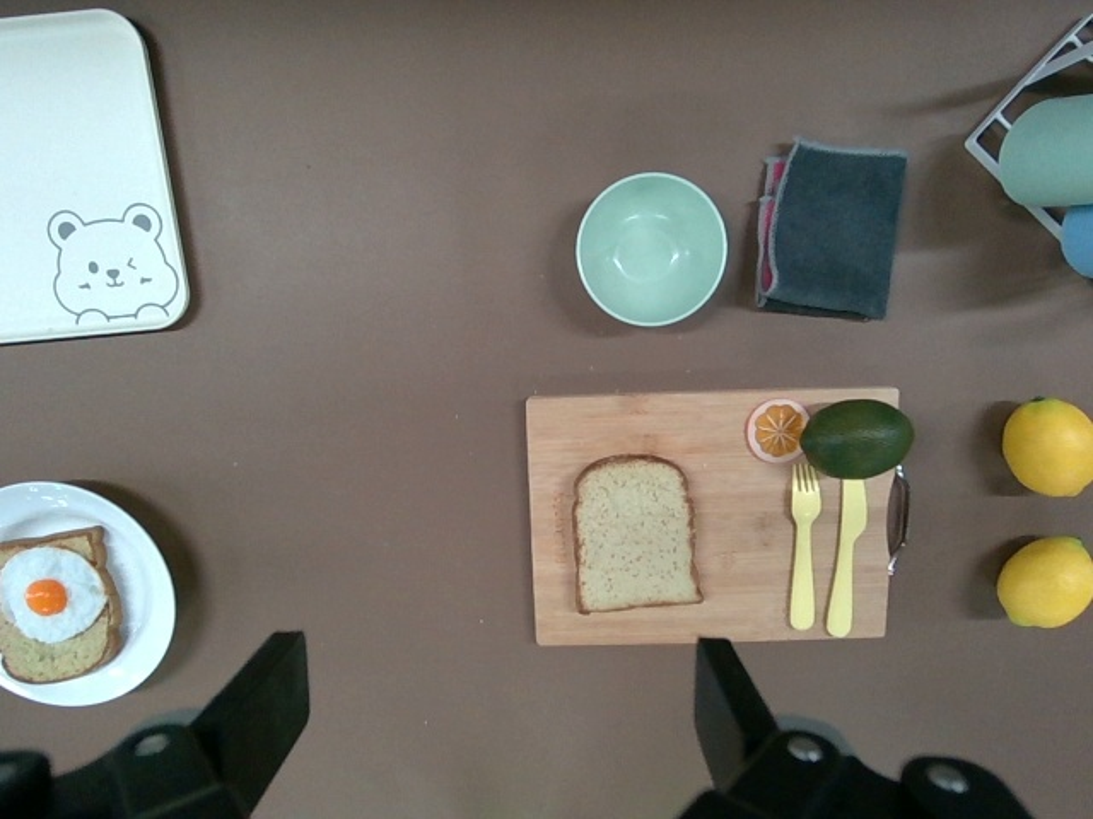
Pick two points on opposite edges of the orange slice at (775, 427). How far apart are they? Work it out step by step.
Physical span ≈ 5.7 cm
Edge pixels: (767, 461), (783, 399)
Span in pixels = √((783 - 767)² + (461 - 399)²) = 64 px
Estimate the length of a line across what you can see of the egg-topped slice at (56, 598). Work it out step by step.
Physical span ≈ 9.3 cm
Edge pixels: (13, 556), (86, 628)
Span in pixels = √((86 - 13)² + (628 - 556)²) = 103 px
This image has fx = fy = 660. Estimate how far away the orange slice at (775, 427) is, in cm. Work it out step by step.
Depth = focal length × physical span / span in pixels = 660 × 5.7 / 64 = 58.8 cm
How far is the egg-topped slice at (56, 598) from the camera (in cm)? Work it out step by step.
Depth = focal length × physical span / span in pixels = 660 × 9.3 / 103 = 59.6 cm
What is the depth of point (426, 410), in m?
0.605
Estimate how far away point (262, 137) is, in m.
0.572
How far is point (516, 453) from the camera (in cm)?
60.8
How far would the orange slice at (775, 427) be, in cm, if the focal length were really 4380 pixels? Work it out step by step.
Depth = focal length × physical span / span in pixels = 4380 × 5.7 / 64 = 390.1 cm
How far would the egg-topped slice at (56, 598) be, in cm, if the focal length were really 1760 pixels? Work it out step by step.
Depth = focal length × physical span / span in pixels = 1760 × 9.3 / 103 = 158.9 cm
